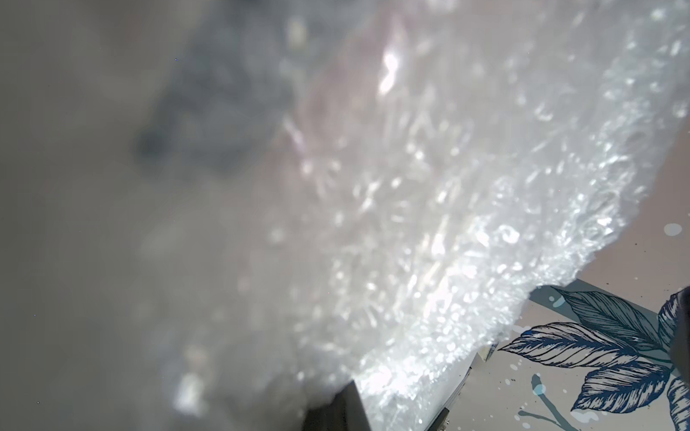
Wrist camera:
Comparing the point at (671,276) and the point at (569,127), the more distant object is the point at (671,276).
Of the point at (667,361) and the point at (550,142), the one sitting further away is the point at (667,361).
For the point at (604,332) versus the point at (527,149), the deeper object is the point at (604,332).
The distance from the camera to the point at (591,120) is 9 cm.
